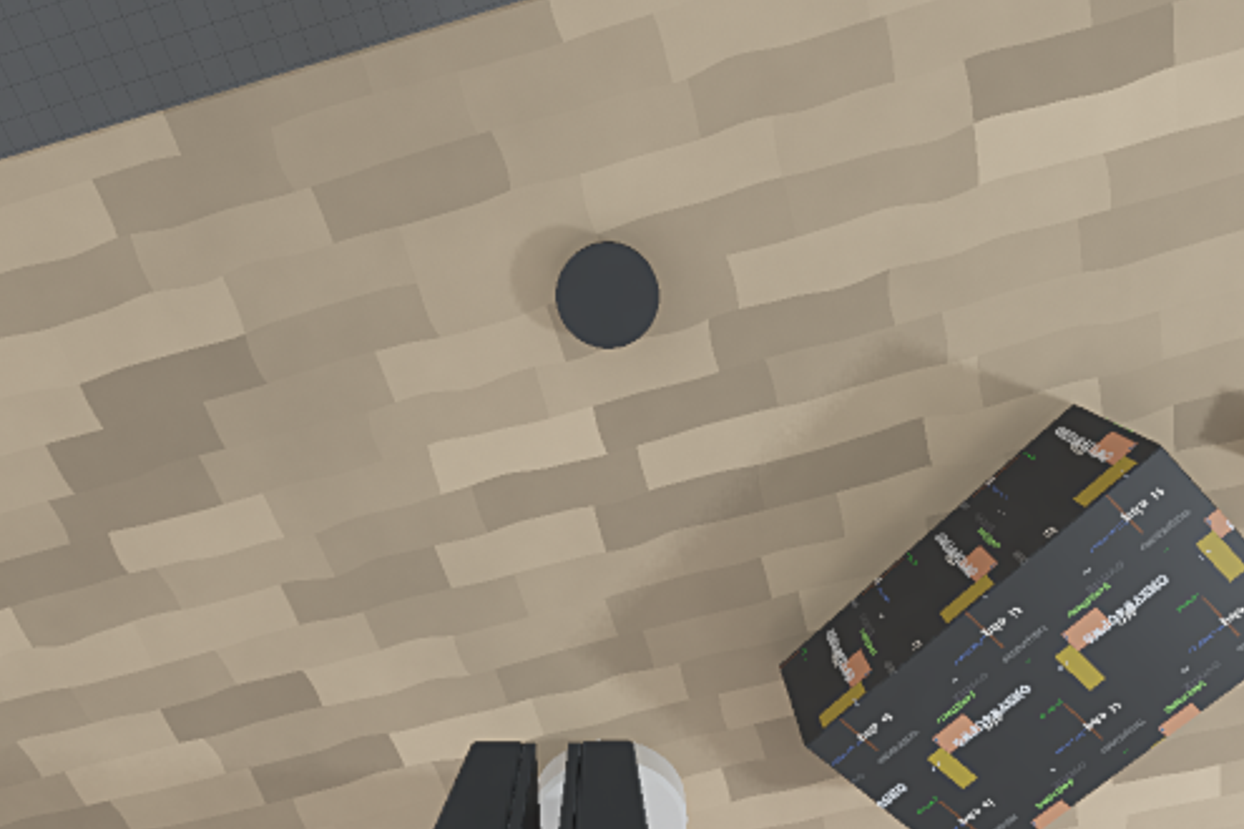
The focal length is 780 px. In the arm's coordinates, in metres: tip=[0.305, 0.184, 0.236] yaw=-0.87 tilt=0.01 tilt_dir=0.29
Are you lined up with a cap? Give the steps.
Cap: at (606, 295)
Going straight down, the gripper lands at: (608, 354)
Error right in the image ≈ 0.000 m
Error up in the image ≈ 0.029 m
Image right, in the arm's axes = (cos(yaw), sin(yaw)) = (cos(-0.87), sin(-0.87)) = (0.645, -0.764)
Image up, in the arm's axes = (-sin(yaw), cos(yaw)) = (0.764, 0.645)
Move = error right * image right + error up * image up = 0.000 * (0.645, -0.764) + 0.029 * (0.764, 0.645) = (0.022, 0.019) m
New position = tip + move = (0.305, 0.184) + (0.022, 0.019) = (0.327, 0.203) m
Length of the move = sqrt(0.022^2 + 0.019^2) = 0.029 m
Lined up (within 0.02 m)? 0.029 >= 0.02, so no
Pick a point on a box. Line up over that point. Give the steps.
Box: at (1039, 641)
Going straight down, the gripper lands at: (608, 354)
Error right in the image ≈ 0.195 m
Error up in the image ≈ -0.116 m
Image right, in the arm's axes = (cos(yaw), sin(yaw)) = (cos(-0.87), sin(-0.87)) = (0.645, -0.764)
Image up, in the arm's axes = (-sin(yaw), cos(yaw)) = (0.764, 0.645)
Move = error right * image right + error up * image up = 0.195 * (0.645, -0.764) + (-0.116) * (0.764, 0.645) = (0.037, -0.224) m
New position = tip + move = (0.305, 0.184) + (0.037, -0.224) = (0.342, -0.040) m
Length of the move = sqrt(0.037^2 + (-0.224)^2) = 0.227 m
Lined up to begin with (within 0.02 m)? 0.227 >= 0.02, so no
